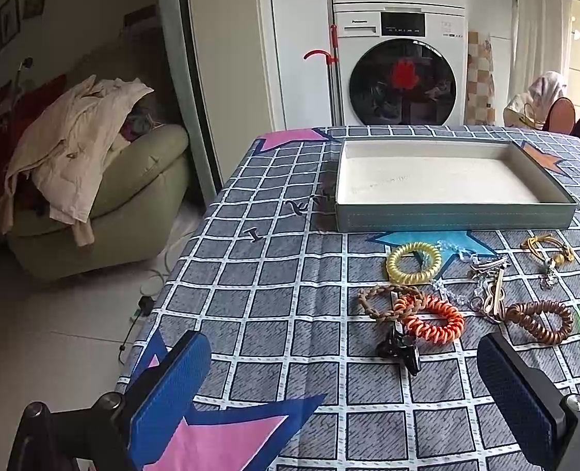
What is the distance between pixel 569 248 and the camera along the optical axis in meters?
0.237

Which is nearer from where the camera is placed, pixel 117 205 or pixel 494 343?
pixel 494 343

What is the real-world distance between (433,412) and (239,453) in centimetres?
12.9

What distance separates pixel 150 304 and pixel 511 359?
1147 mm

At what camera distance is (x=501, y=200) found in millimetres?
338

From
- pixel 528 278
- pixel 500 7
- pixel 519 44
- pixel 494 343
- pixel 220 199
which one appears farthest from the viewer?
pixel 500 7

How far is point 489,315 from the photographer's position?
21.2cm

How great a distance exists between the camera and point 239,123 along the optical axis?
117.7 centimetres

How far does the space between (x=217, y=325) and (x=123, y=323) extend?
98.1 cm

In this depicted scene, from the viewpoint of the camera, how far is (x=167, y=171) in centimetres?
105.4

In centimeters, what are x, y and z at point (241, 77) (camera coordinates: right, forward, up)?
(-19.7, 106.6, 57.7)

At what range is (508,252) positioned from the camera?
0.268 m

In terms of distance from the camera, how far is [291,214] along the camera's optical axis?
38.8cm

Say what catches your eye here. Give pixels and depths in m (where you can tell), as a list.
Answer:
- gold cord bracelet [548,249]
- braided brown band [383,302]
- orange coil band [435,318]
- empty grey-green tray [452,216]: 0.299 m
- beige armchair [132,193]: 0.974 m
- brown coil band [543,322]

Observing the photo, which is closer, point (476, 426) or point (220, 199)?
point (476, 426)

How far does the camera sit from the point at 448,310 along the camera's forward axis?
222 mm

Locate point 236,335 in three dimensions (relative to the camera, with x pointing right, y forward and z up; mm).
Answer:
(-47, 255, -82)

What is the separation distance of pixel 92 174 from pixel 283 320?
97.9 centimetres
